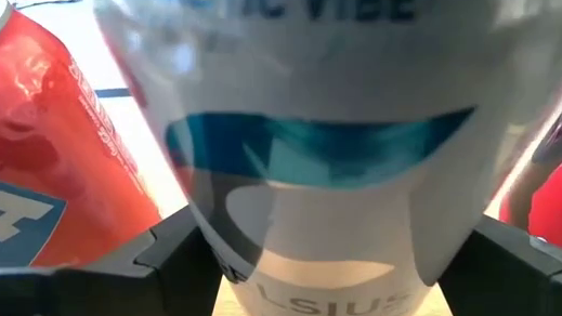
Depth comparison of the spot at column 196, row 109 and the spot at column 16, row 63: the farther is the spot at column 16, row 63.
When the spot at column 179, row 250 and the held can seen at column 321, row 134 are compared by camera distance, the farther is the spot at column 179, row 250.
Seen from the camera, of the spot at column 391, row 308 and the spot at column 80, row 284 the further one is the spot at column 391, row 308.
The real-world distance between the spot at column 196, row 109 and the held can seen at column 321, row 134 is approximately 16 millimeters.
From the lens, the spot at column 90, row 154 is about 105 millimeters away.
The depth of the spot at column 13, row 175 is 86 millimeters.
